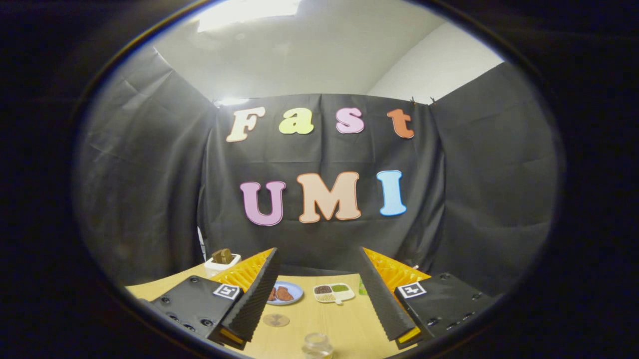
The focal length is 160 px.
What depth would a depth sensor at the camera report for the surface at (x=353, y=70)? 1.552 m
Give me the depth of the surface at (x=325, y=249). 0.837 m
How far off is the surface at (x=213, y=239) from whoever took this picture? 0.834 m
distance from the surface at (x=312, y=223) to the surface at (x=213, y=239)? 0.673 m
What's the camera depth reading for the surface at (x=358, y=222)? 0.846 m
